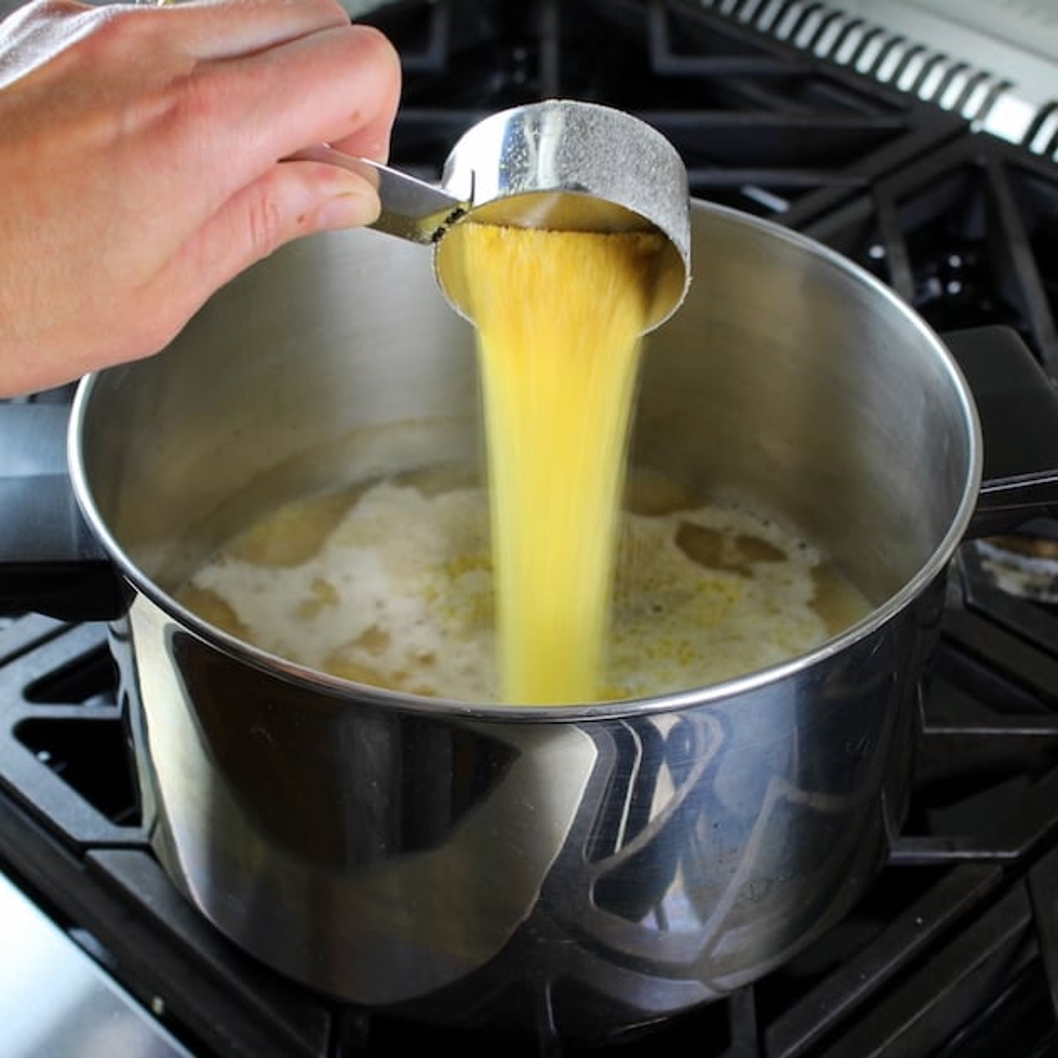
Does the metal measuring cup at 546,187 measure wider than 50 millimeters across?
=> Yes.
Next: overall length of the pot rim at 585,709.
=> 200 millimeters.
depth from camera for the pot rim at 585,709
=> 513 millimeters.
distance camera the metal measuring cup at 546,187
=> 596 millimeters.
